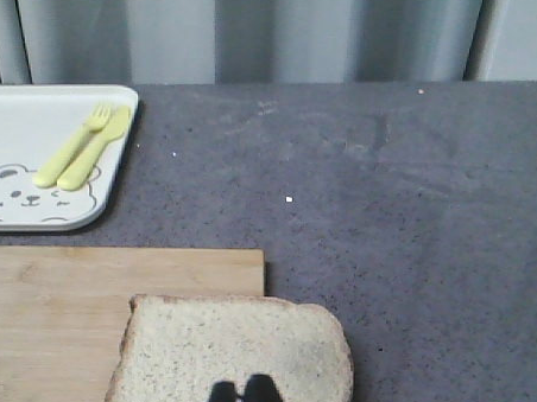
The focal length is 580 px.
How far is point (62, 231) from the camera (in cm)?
48.8
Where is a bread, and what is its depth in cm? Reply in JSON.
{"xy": [184, 344], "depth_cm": 35.1}
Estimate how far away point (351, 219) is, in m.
0.495
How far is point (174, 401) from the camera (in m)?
0.321
